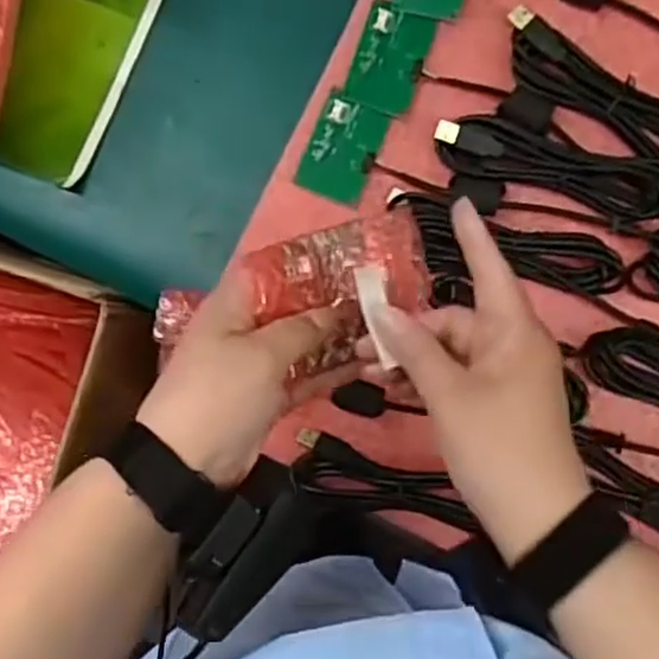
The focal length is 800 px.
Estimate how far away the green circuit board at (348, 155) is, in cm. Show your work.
Edge pixels: (363, 104), (324, 197)
Actual span ~ 6.7 cm
Apparent span = sqrt((363 - 324)**2 + (197 - 104)**2) = 101 px
Depth = focal length * actual span / apparent span = 800 * 6.7 / 101 = 53.1 cm
